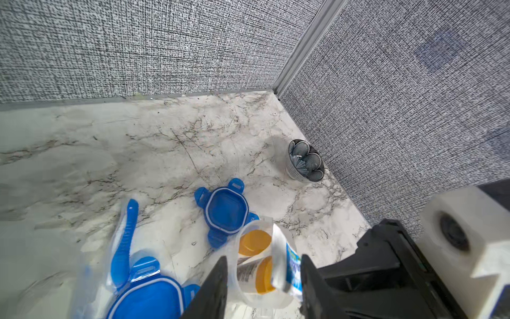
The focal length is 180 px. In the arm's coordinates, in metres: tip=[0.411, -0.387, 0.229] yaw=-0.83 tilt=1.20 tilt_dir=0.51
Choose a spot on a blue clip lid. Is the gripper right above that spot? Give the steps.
Blue clip lid: pixel (224, 203)
Where the gripper would land: (181, 291)
Gap right in the image ≈ 0.043 m
Gap up in the image ≈ 0.129 m
Image right, in the arm's axes = (cos(yaw), sin(yaw)) = (cos(-0.83), sin(-0.83)) = (0.675, -0.738)
Image up, in the arm's axes = (-sin(yaw), cos(yaw)) = (0.738, 0.675)
Move = gap right × image right + gap up × image up = 0.043 × (0.675, -0.738) + 0.129 × (0.738, 0.675) = (0.124, 0.055) m
New position = tip + move = (0.411, -0.387) + (0.124, 0.055) = (0.535, -0.332) m
Length of the move = √(0.124² + 0.055²) = 0.136 m
Lined up (within 0.02 m)? 0.136 ≥ 0.02, so no
